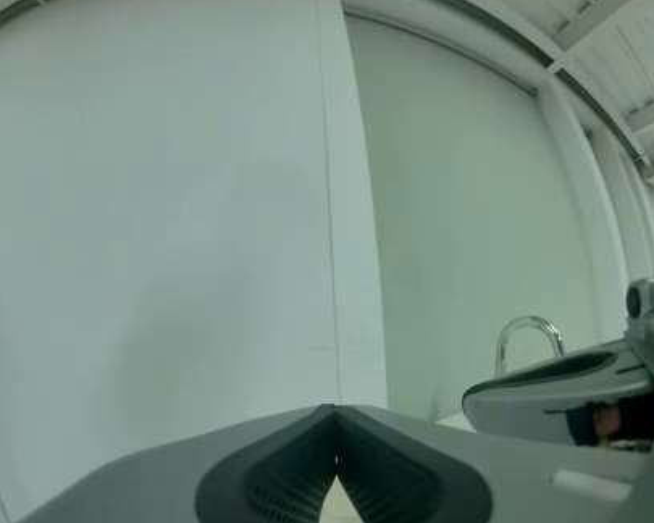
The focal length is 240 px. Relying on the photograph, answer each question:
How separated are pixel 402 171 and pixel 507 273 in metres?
0.51

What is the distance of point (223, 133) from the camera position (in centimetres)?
46.2

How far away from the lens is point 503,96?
3.630 ft

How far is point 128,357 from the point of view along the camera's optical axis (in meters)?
0.33

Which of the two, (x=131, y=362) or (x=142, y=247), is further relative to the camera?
(x=142, y=247)

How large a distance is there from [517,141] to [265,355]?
4.798 ft

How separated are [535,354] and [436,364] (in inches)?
17.91

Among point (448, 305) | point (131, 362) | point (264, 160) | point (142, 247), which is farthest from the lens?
point (448, 305)

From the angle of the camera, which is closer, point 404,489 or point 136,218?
point 404,489

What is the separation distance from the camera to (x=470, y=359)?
0.62 metres

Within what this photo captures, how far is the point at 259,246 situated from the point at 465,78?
139.3cm

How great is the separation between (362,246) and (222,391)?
0.36 metres

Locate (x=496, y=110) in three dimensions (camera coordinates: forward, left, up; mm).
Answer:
(1021, -861, 808)

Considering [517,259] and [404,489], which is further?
[517,259]

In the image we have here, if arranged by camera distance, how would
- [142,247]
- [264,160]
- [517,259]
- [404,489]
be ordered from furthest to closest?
[517,259] > [264,160] > [142,247] > [404,489]

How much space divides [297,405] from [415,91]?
113.4cm

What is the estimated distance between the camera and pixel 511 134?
3.272ft

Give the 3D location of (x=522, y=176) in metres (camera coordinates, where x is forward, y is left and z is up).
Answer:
(0.926, -0.891, 0.415)

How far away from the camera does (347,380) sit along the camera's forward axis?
1.297 ft

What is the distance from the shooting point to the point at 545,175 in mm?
1008

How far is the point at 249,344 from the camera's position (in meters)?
0.38

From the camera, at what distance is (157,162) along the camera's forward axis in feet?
1.36

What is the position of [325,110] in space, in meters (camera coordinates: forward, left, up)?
(0.535, 0.005, 0.356)
